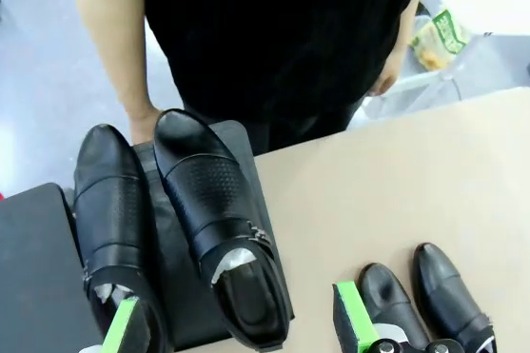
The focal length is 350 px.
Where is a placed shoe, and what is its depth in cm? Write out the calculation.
Position in the image: (207, 188)
Edge pixels: (175, 109), (272, 348)
Apparent span = √((272 − 175)² + (348 − 109)²) = 258 px
Physical span ≈ 26.8 cm
Depth = focal length × physical span ÷ apparent span = 350 × 26.8 ÷ 258 = 36.4 cm
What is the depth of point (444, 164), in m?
0.514
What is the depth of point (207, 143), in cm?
35.8
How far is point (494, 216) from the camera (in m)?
0.494
